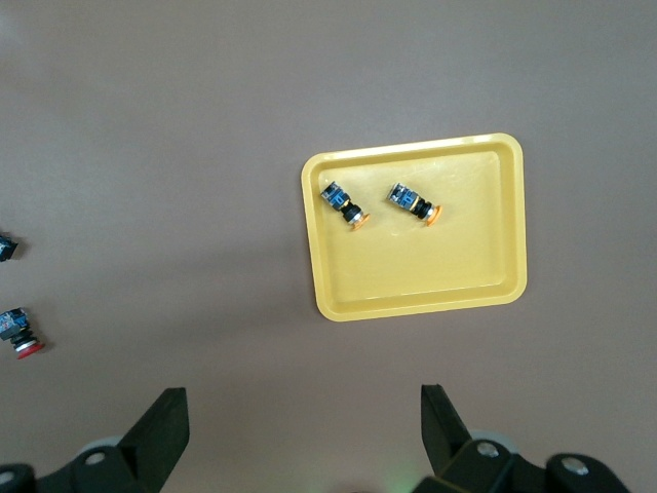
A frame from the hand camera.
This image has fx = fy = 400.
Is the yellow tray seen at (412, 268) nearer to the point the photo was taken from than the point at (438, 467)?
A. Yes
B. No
B

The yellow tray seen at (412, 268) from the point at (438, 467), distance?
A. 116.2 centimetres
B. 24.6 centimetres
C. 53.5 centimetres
C

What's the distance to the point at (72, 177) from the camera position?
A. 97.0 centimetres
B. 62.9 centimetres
B

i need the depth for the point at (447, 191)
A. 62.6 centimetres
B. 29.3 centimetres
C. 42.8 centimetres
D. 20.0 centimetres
A

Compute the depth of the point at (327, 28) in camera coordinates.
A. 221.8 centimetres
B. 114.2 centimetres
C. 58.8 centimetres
C

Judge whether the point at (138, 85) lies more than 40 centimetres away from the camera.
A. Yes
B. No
A

